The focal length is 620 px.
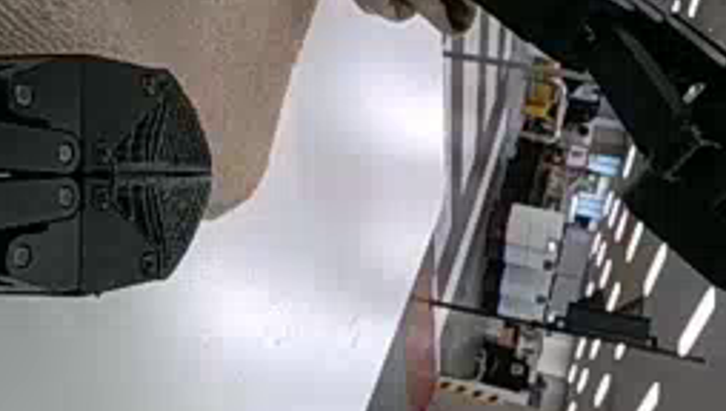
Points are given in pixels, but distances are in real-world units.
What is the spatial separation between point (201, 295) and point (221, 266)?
0.065 ft

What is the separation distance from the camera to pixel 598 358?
744.9 centimetres

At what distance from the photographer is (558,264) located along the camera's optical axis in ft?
26.937

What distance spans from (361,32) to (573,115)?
7648 millimetres

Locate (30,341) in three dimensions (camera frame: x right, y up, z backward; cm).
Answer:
(-11.8, -4.8, -23.4)

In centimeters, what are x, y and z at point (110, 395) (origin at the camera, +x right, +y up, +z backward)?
(-10.9, -8.2, -28.3)

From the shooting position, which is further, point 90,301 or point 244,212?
point 244,212

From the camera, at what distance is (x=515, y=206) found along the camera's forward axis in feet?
26.276

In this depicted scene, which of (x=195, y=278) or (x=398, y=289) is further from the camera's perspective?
(x=398, y=289)

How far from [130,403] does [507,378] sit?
8.087 metres

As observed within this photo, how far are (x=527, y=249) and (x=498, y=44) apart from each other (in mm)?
3156

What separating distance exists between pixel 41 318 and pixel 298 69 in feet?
0.682

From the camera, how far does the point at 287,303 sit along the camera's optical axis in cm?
45.1

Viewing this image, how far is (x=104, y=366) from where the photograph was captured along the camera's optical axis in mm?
276

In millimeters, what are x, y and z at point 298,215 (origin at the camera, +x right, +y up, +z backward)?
(-43, -6, -434)

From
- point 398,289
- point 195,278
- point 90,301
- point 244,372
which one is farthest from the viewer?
point 398,289

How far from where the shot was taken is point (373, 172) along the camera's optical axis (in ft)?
1.878

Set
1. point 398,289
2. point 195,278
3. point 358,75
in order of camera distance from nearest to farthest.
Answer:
1. point 195,278
2. point 358,75
3. point 398,289

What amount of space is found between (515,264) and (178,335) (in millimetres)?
8264

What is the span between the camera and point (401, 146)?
64.5 cm

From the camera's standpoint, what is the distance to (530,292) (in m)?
8.375

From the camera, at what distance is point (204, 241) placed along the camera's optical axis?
1.072ft
